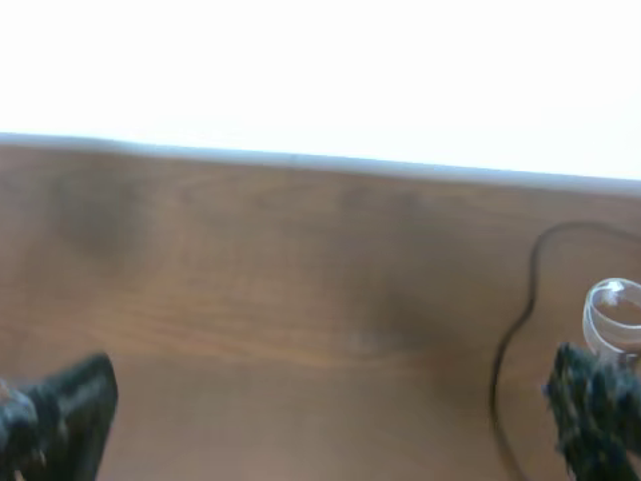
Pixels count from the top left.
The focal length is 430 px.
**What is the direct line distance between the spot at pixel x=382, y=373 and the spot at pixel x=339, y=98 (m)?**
Straight line: 0.373 m.

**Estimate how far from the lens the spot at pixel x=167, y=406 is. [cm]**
It's roughly 47.0 cm from the lens.

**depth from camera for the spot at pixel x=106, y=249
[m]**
Its depth is about 0.593 m.

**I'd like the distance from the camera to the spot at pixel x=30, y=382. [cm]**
About 48.2 cm.

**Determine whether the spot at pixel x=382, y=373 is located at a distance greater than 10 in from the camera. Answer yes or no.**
Yes.

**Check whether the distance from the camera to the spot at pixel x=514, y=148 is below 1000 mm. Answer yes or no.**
Yes.

